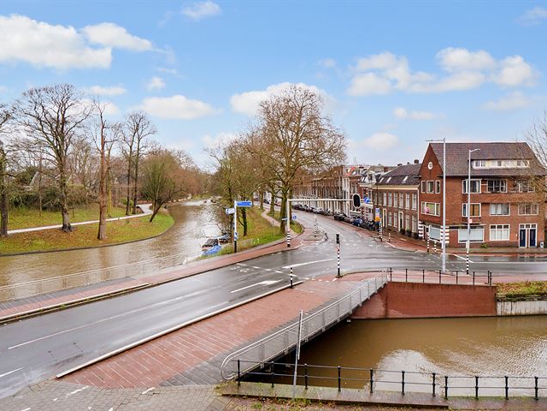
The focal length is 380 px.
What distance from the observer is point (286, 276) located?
24.3m

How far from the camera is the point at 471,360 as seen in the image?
16.7 m

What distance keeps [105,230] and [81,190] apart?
840cm

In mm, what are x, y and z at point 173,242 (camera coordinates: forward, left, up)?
(45031, 11787, -4396)

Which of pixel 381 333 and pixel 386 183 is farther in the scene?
pixel 386 183

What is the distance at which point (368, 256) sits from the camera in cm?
3249

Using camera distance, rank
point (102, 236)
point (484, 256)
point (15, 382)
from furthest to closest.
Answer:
point (102, 236), point (484, 256), point (15, 382)

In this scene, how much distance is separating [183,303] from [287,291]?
18.4ft

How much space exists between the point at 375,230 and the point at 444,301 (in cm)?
3067

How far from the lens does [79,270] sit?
1184 inches

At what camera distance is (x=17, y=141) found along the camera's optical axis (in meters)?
38.6

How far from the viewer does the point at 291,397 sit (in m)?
11.0

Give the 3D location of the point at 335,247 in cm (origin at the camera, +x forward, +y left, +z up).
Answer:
(3737, -604, -404)

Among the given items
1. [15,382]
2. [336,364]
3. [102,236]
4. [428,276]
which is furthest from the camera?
[102,236]

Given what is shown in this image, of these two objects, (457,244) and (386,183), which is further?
(386,183)

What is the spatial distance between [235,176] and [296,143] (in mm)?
8739

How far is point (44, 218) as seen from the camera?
4969cm

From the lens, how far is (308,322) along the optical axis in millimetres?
15693

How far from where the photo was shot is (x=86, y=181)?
55.7m

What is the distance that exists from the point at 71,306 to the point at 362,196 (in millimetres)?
55109

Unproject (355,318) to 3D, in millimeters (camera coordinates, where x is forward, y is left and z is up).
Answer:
(21017, -4519, -6164)

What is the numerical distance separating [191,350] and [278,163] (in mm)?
33659

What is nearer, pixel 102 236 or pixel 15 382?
pixel 15 382
